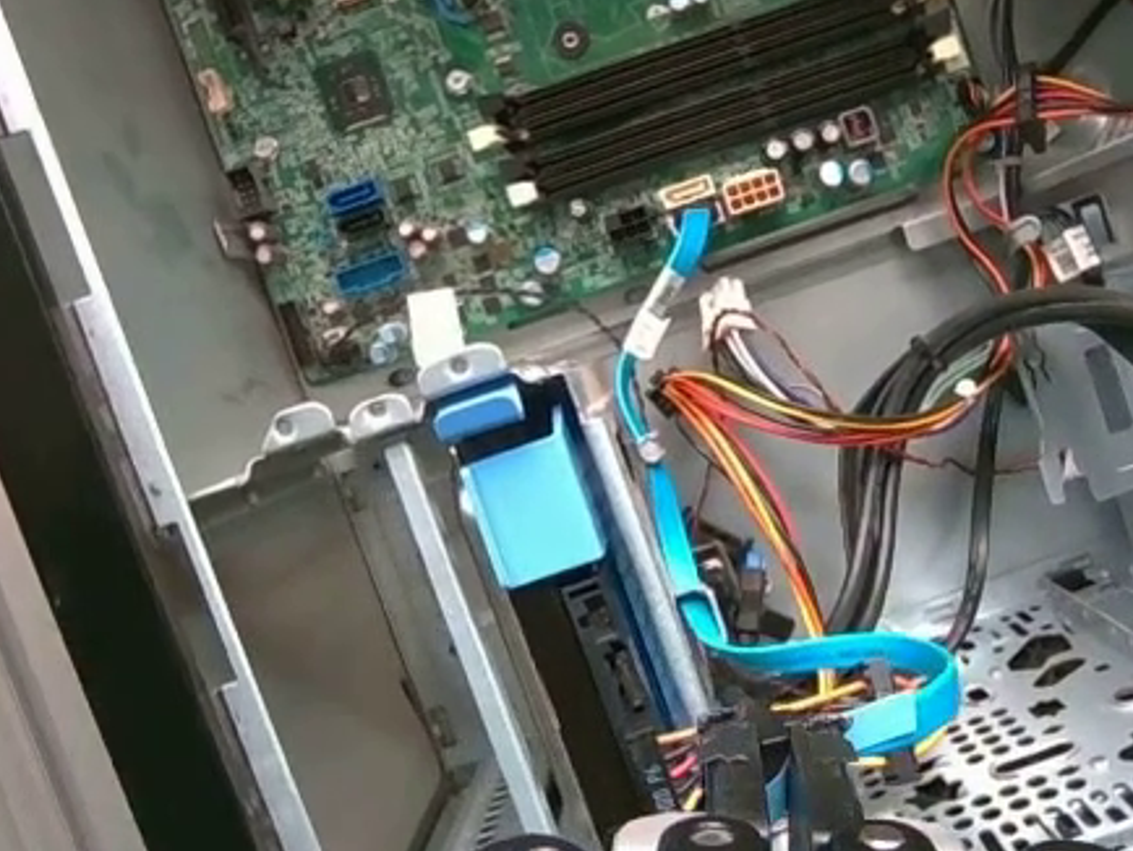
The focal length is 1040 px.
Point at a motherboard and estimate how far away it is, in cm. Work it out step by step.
Location: (515, 9)
Edges: (188, 68), (952, 24)
Apparent span = √((952 - 188)² + (68 - 24)²) = 765 px
True span ≈ 24.8 cm
Depth = focal length × true span / apparent span = 1040 × 24.8 / 765 = 33.7 cm
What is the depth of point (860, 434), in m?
0.292
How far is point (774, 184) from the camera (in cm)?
33.3
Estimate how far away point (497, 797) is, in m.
0.304
